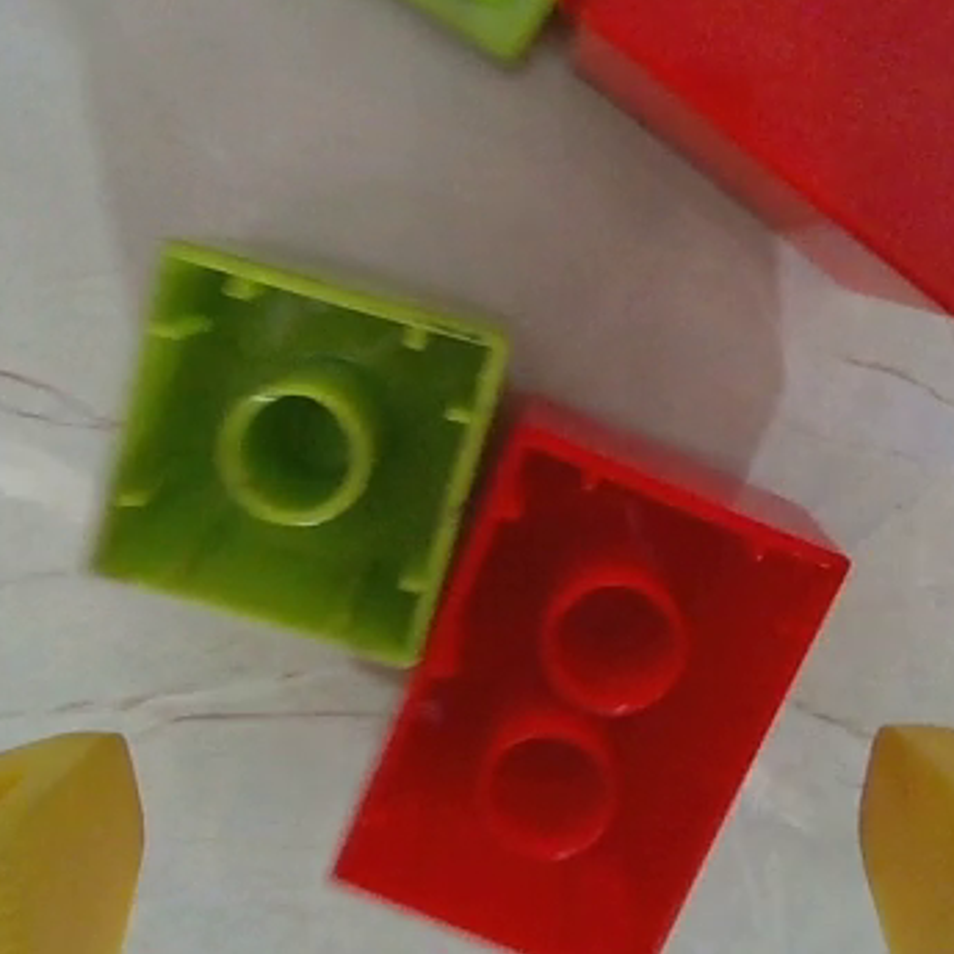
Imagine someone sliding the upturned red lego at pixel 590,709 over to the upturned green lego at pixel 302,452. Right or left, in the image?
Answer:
left
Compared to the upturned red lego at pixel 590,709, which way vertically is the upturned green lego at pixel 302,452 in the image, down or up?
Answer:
up
